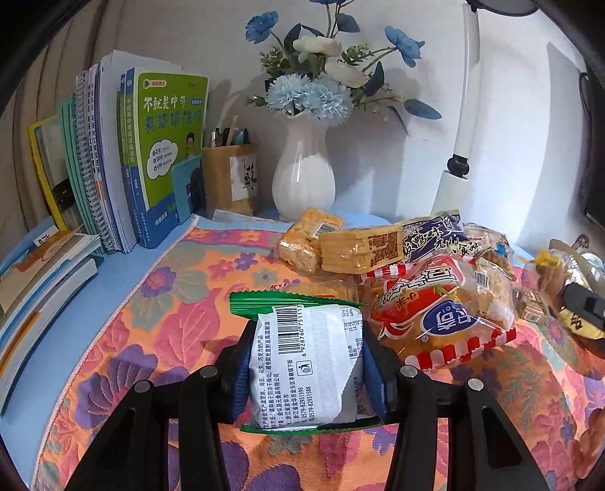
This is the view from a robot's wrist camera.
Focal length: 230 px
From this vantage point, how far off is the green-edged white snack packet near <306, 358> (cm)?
9.3
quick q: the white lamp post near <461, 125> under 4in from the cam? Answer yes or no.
no
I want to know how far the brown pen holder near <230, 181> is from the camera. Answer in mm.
325
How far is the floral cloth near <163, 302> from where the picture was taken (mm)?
196
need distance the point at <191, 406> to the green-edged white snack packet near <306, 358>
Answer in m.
0.051
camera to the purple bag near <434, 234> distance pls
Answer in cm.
21.3
